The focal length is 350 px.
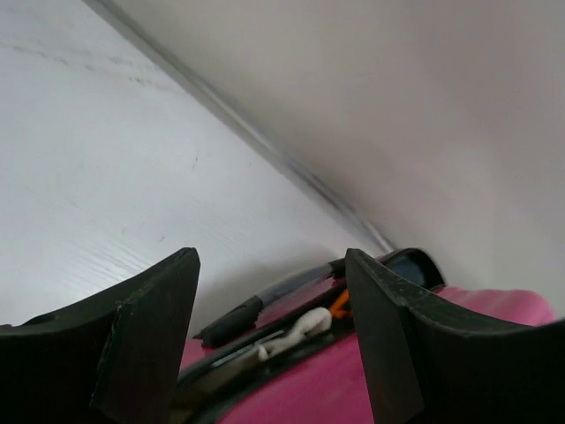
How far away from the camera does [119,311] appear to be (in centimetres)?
8.0

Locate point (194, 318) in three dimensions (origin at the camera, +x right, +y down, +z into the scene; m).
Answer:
(-0.089, 0.099, 0.338)

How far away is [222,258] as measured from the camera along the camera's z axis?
373 millimetres

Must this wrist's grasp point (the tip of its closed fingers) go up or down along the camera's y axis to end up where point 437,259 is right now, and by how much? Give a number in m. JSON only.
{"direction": "down", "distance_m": 0.057}

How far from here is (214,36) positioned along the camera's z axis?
13.84 inches

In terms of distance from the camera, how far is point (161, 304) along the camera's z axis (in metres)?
0.103

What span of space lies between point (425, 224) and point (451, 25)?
0.306 m

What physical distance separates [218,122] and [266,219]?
0.422 feet

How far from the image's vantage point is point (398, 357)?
0.081 m

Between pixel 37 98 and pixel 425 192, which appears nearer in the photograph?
pixel 37 98

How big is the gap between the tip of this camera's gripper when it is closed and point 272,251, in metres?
0.271

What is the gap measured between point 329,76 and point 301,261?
8.82 inches

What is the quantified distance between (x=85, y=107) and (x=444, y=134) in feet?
1.176

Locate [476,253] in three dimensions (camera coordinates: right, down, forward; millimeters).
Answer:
(304, 59, 545)

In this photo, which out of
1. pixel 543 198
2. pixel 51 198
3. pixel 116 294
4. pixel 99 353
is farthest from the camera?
pixel 543 198

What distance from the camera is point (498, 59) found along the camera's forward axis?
0.944 ft

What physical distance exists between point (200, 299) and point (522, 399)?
12.96 inches

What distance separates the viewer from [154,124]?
0.353 metres

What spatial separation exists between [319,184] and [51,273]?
1.134 ft

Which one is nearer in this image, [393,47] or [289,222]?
[393,47]

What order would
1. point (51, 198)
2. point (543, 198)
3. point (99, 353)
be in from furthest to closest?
1. point (543, 198)
2. point (51, 198)
3. point (99, 353)

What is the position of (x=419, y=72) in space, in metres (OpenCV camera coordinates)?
(0.125, -0.134, 0.318)

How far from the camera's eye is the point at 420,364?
0.068 m

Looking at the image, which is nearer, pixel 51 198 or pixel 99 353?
pixel 99 353

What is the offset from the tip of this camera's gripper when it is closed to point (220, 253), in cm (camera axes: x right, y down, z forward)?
(-6.4, 2.4, 22.3)

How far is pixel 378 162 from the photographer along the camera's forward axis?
43.9 cm

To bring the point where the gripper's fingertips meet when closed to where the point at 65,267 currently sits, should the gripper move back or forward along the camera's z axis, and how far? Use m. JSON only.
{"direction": "forward", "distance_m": 0.128}
